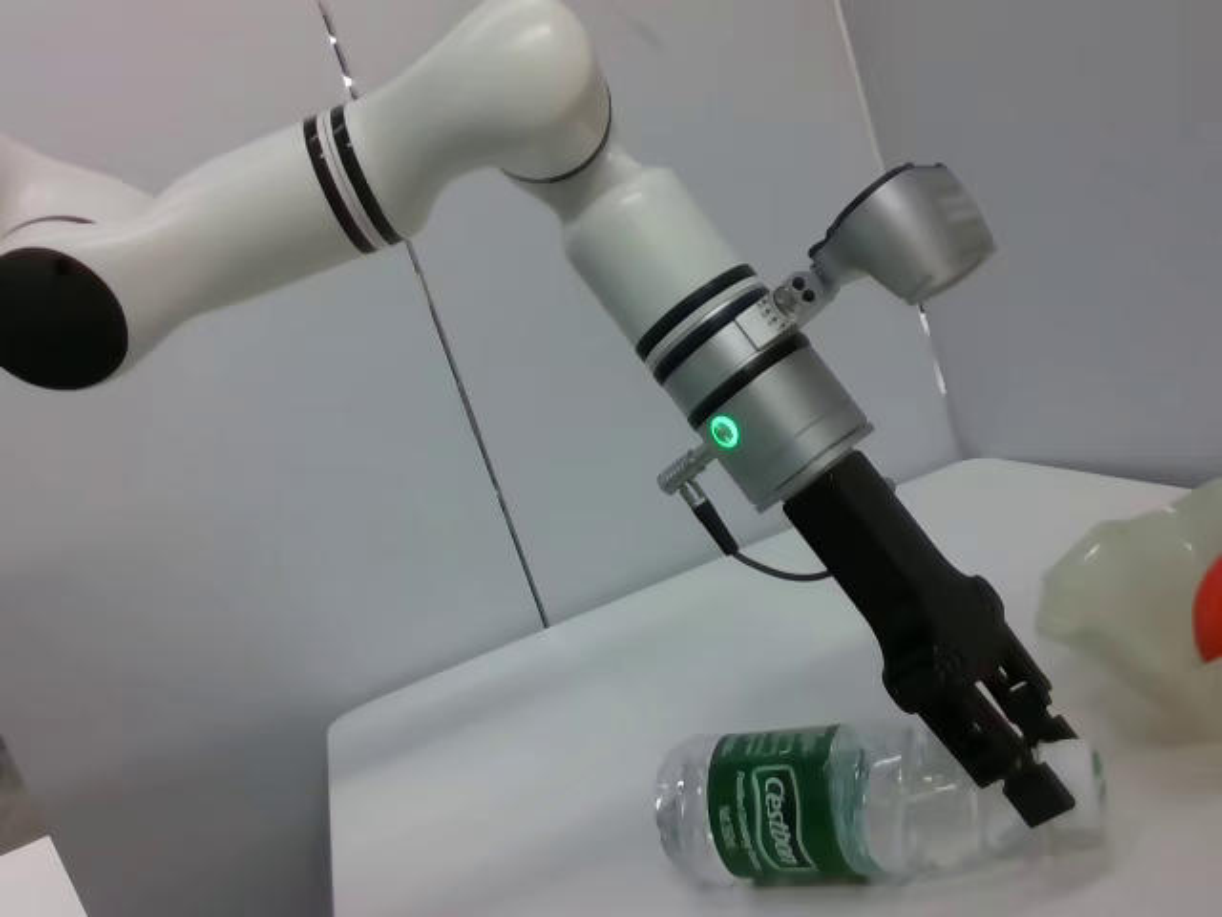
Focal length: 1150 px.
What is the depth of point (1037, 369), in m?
0.906
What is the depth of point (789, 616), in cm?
79.3
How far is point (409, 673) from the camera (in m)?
0.920
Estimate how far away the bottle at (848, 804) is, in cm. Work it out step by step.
Actual span ≈ 19.1 cm
Edge pixels: (657, 816), (1105, 789)
Span in pixels = sqrt((1105 - 657)^2 + (816 - 789)^2) = 449 px
Distance = focal length * actual span / span in pixels = 1150 * 19.1 / 449 = 48.9 cm
